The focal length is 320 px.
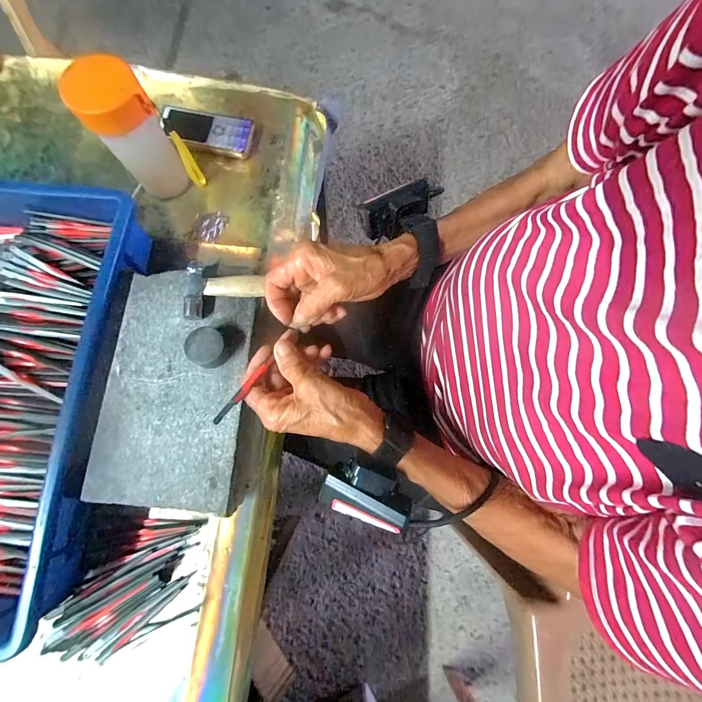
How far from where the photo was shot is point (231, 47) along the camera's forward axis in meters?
1.214

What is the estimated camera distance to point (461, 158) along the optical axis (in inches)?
43.62

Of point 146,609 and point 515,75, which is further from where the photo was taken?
point 515,75

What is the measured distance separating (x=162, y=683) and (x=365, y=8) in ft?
6.345

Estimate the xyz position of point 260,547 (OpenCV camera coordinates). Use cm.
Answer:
(-10.2, 22.1, 36.1)

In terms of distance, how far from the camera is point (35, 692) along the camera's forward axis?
0.979 ft

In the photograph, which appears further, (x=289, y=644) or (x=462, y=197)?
(x=462, y=197)

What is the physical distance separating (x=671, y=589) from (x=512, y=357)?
0.146m

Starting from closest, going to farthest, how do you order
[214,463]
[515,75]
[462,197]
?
[214,463] → [462,197] → [515,75]

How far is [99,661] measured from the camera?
0.294 metres

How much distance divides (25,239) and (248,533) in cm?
39.9

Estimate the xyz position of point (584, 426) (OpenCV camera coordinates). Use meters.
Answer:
(0.137, 0.044, 0.188)

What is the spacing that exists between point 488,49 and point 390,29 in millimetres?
381

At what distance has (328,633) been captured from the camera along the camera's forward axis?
763 millimetres

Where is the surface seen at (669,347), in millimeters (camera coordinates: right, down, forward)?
(148, -2, 148)

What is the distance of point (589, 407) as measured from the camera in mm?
185

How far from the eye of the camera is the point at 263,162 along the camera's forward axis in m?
0.448

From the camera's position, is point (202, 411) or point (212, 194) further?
point (212, 194)

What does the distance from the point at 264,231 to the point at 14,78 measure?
424 mm

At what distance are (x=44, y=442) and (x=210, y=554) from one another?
195 millimetres

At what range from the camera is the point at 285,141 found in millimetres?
461

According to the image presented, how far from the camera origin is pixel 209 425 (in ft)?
1.015

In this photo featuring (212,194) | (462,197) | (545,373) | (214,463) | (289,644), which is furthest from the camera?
(462,197)
